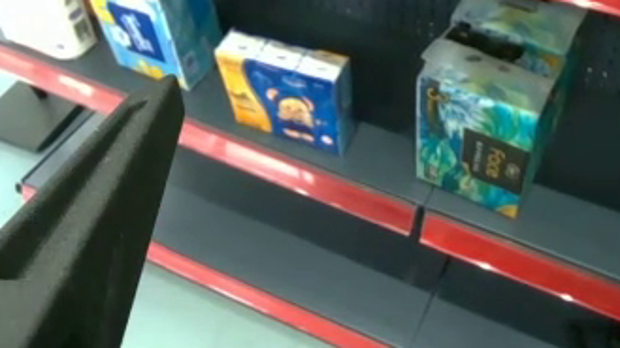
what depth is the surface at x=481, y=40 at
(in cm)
Around 62.0 cm
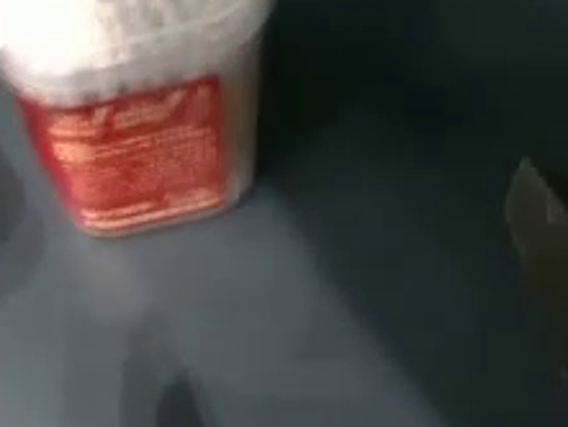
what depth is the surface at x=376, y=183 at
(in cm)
Around 23.3 cm
